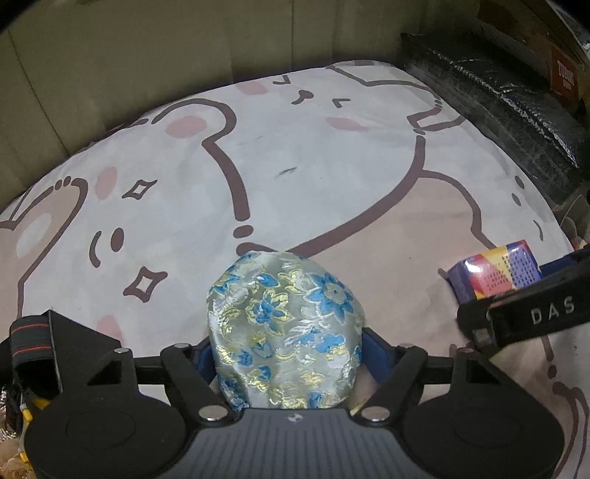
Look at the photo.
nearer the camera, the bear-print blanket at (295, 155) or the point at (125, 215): The point at (125, 215).
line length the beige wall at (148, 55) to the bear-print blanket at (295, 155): 9.1 inches.
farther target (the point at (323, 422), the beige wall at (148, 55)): The beige wall at (148, 55).
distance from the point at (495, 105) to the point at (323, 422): 15.8 inches.
